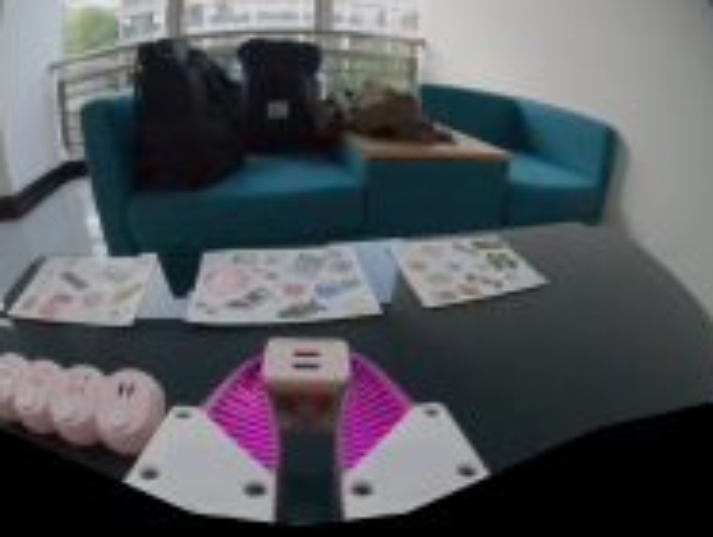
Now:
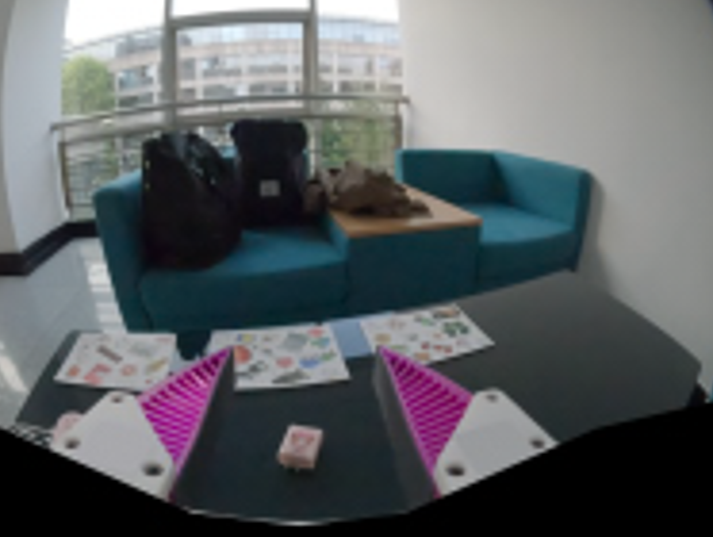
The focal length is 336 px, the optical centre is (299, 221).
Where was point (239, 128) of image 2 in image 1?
[247, 47]
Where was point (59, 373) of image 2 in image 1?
[13, 307]
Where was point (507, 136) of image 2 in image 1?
[530, 83]
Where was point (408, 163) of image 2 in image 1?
[427, 97]
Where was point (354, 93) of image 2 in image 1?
[368, 36]
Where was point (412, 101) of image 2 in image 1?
[428, 44]
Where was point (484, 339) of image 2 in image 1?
[536, 276]
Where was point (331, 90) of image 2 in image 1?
[344, 28]
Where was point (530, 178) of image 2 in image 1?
[554, 127]
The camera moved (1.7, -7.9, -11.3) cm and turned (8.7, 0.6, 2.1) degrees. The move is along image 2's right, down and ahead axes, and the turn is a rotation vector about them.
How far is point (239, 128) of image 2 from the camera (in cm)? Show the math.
Match in image 1: (247, 47)
Lens distortion: too large to triangulate
Estimated depth ≈ 126.6 cm
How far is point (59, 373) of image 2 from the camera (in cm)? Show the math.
Match in image 1: (13, 307)
Lens distortion: too large to triangulate
Estimated depth ≈ 40.4 cm
